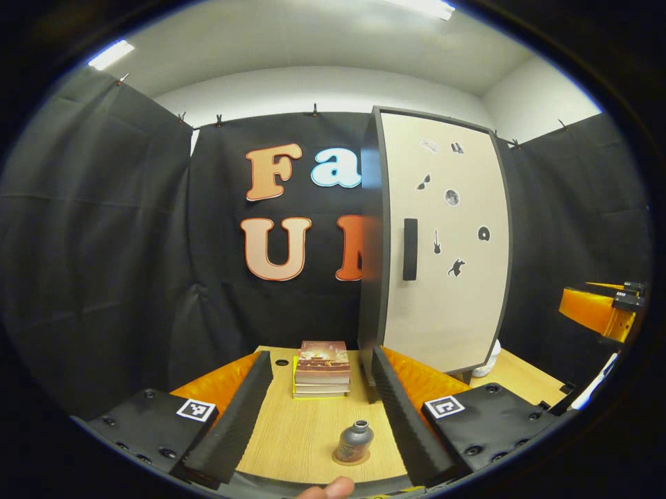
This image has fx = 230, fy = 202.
Compared with the surface at 284,333, is the surface at 180,330 closer to the camera?
yes

depth from camera for the surface at 162,310
669 mm

Give the 3D distance separating the surface at 180,330 and the surface at 284,333.
487 mm

Given the surface at 257,256 and the surface at 298,410, return the one farther from the camera.
the surface at 257,256

How far from the camera would you say the surface at 356,382 is?
645 mm

Checking: how far is the surface at 300,198 from my camera right now?
969 mm

